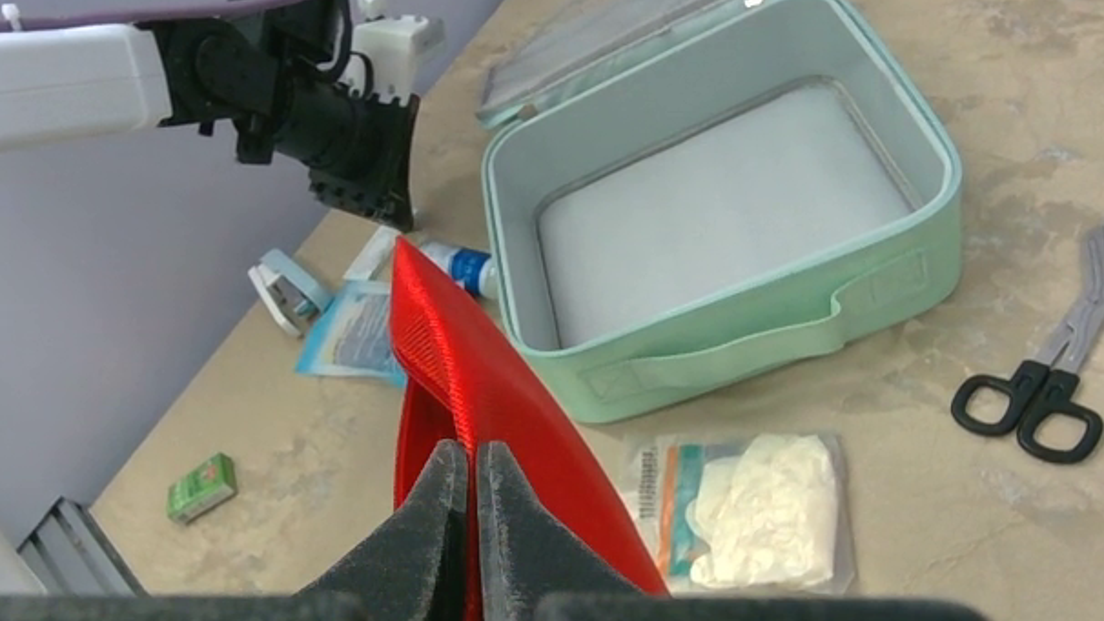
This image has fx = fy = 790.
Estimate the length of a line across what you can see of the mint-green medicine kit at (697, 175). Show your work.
Actual size ≈ 25.7 cm
Edge pixels: (493, 248), (920, 97)
Size in pixels = √((920 - 493)² + (248 - 97)²) = 453 px
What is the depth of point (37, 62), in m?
0.39
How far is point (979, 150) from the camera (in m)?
0.48
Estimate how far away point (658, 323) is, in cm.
42.2
